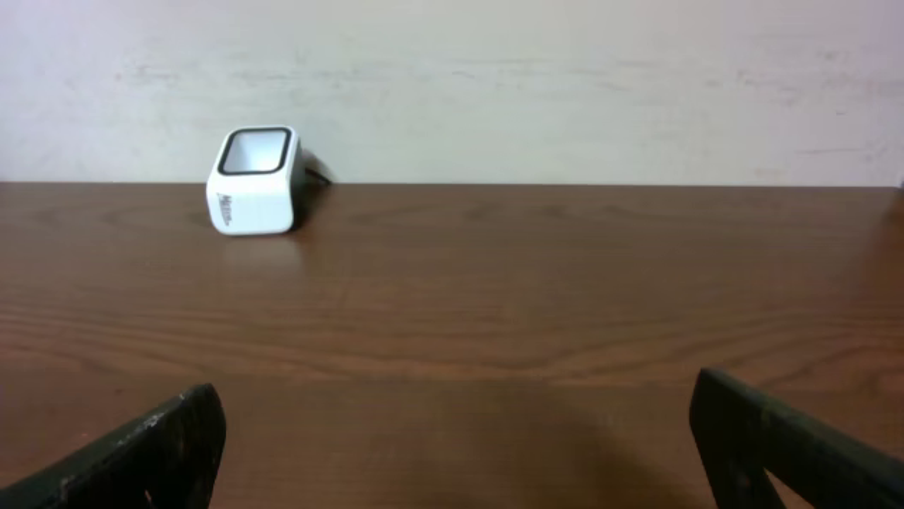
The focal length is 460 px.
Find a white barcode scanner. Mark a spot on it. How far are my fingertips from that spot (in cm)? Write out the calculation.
Where the fingertips would meet: at (446, 421), depth ≈ 9.5 cm
White barcode scanner: at (249, 183), depth ≈ 46.4 cm
Ahead = object depth − fingertip depth = 46.4 − 9.5 = 36.9 cm
Right of the fingertips ≈ -20.1 cm
Down from the fingertips ≈ -10.5 cm
Total distance = √(ahead² + right² + down²) = √(36.9² + (-20.1)² + (-10.5)²) = 43.3 cm
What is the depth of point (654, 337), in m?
0.348
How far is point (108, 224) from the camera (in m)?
0.527
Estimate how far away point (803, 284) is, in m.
0.402
